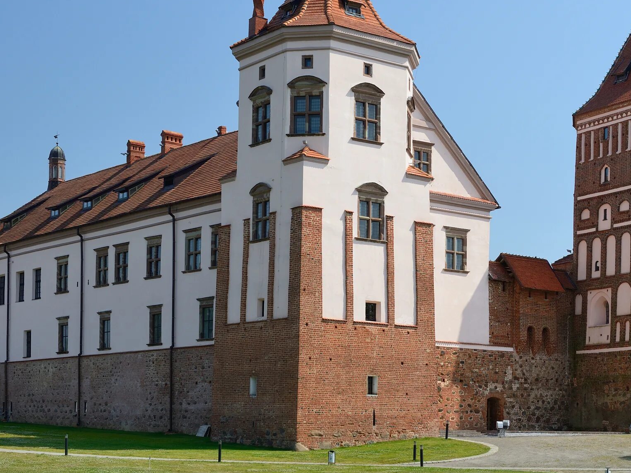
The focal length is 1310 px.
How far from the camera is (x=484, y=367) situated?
5886 centimetres

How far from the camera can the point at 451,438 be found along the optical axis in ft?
172

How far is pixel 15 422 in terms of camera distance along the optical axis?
222ft

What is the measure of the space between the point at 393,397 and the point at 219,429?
704 centimetres

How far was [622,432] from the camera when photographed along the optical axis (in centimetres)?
5947

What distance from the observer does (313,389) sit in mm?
48657

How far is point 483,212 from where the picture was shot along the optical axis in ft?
194

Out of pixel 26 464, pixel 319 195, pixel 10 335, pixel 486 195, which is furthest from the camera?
pixel 10 335

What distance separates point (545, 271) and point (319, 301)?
18834 millimetres

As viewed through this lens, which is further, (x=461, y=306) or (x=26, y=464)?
(x=461, y=306)

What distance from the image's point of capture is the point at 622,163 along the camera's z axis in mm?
63554

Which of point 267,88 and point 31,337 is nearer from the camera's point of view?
point 267,88

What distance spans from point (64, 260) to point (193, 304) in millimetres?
12958

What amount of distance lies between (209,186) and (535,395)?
18.3 meters

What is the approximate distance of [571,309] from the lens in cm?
6478

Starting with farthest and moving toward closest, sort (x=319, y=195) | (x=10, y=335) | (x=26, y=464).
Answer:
(x=10, y=335), (x=319, y=195), (x=26, y=464)

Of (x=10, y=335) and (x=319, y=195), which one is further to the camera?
(x=10, y=335)

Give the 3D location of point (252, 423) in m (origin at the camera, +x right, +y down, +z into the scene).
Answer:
(-2.40, 7.15, 50.41)

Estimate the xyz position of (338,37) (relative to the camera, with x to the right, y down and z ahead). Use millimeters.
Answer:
(888, -7762, 50870)

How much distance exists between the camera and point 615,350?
61.7 m

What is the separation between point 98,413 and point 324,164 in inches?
779

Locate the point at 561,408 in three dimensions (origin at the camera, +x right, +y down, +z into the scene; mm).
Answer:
(11908, 8367, 62900)

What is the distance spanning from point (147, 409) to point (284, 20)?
18664mm
